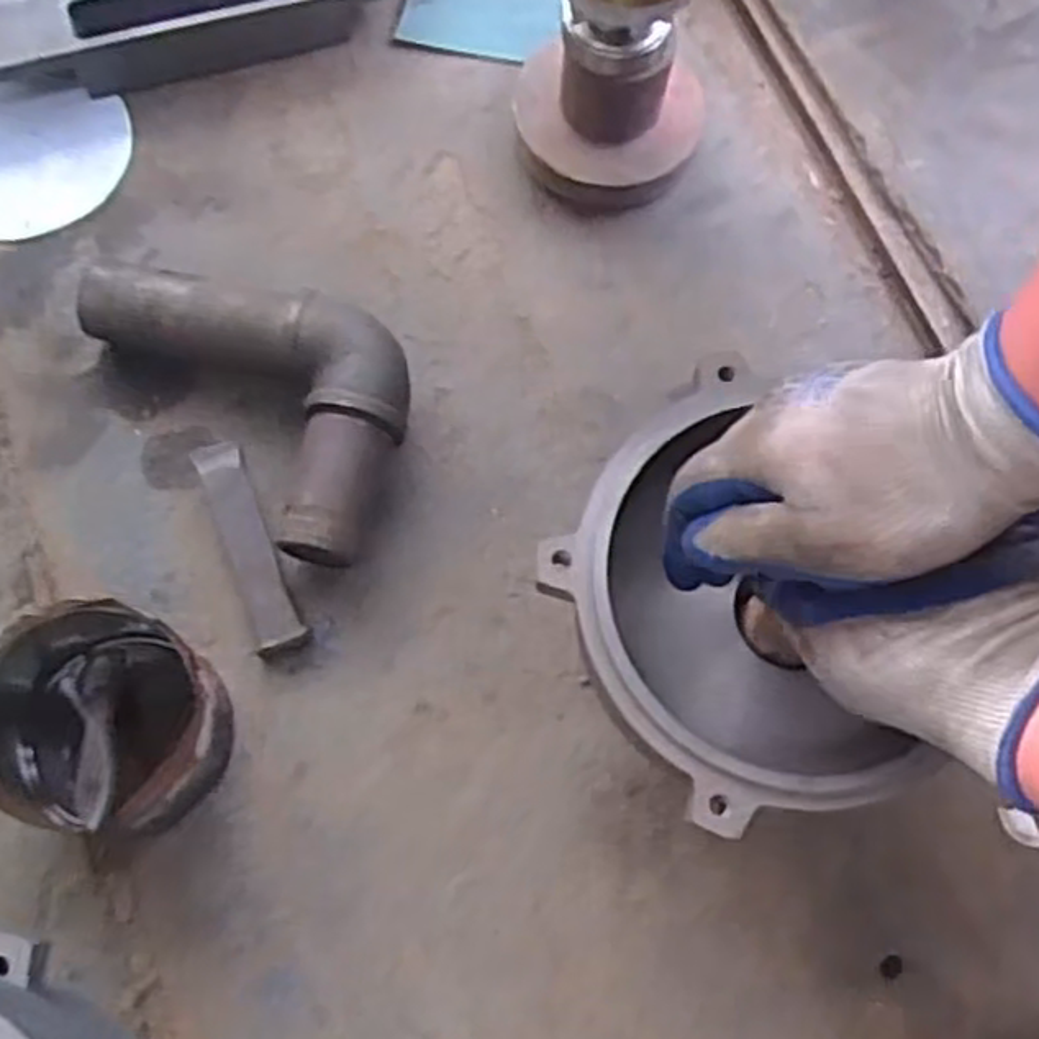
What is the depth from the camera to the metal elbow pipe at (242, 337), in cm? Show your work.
Opposite edges: (88, 269), (353, 561)
True size parallel to the image plane: about 21.9 cm
Apparent size = sqrt((353 - 88)^2 + (561 - 269)^2) = 394 px
Focal length: about 1090 px
Depth = focal length * true size / apparent size = 1090 * 21.9 / 394 = 60.6 cm
